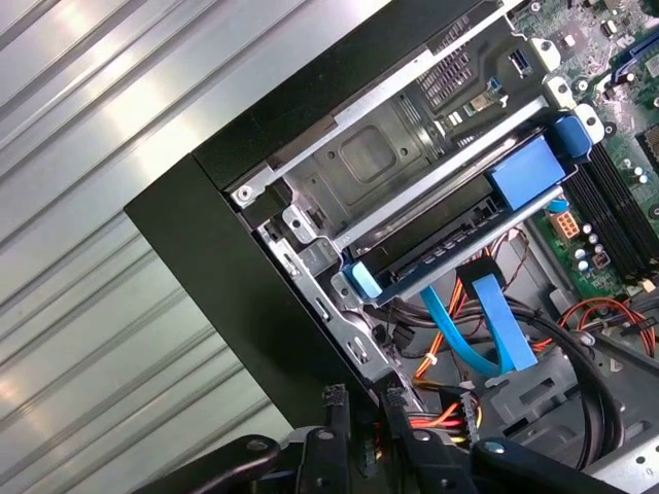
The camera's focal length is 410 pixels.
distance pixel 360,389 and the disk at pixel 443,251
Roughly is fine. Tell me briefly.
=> approx 72 millimeters
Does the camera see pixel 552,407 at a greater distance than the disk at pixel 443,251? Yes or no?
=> Yes.
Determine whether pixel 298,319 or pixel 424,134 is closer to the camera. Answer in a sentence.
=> The closer one is pixel 298,319.
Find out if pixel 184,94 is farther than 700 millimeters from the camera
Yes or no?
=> No.
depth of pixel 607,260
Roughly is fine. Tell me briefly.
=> 321 millimeters.
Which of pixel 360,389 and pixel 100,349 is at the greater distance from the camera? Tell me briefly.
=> Farther: pixel 100,349
